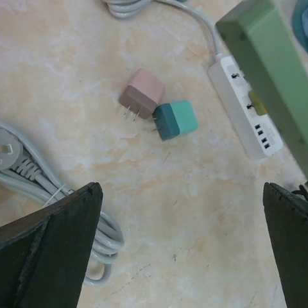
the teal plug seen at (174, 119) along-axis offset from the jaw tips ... 0.17m
